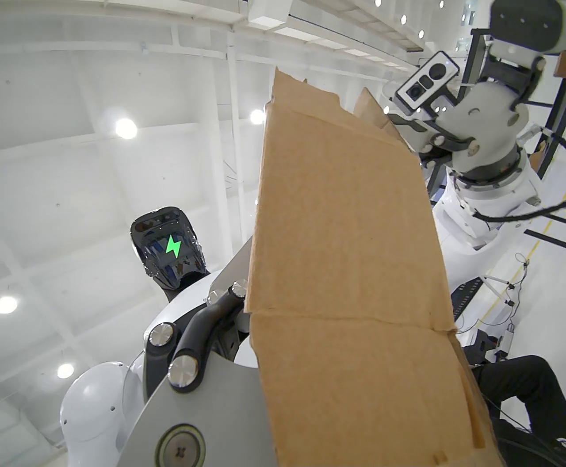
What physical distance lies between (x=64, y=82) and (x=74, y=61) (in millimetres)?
251

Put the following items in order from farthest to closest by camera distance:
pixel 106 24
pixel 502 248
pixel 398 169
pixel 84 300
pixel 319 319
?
pixel 84 300
pixel 106 24
pixel 502 248
pixel 398 169
pixel 319 319

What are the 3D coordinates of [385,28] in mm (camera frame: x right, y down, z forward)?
(2092, -3693, 3642)

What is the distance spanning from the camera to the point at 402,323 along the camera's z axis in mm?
69

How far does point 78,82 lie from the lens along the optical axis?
82.52 inches

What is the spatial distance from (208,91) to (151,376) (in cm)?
333.3

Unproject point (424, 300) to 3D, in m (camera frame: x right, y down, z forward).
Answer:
(0.054, 0.027, 0.073)

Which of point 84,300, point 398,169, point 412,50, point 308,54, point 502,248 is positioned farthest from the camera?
point 412,50

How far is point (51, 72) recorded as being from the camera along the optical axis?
1.940 meters

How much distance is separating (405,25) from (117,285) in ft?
22.378

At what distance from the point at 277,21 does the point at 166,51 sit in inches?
54.15

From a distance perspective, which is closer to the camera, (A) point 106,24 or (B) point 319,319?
(B) point 319,319

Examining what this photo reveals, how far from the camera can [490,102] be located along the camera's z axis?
157 mm

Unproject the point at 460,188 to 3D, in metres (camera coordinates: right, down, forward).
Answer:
(0.211, -0.043, 0.226)

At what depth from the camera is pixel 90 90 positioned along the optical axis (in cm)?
217.6

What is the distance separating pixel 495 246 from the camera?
0.266m

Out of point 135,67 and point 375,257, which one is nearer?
point 375,257

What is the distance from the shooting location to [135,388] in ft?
1.038

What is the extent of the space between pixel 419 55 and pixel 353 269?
249.96 inches

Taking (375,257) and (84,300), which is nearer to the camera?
(375,257)

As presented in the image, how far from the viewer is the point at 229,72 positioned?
2767mm

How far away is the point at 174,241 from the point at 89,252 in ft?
9.732

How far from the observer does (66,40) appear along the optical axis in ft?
6.281
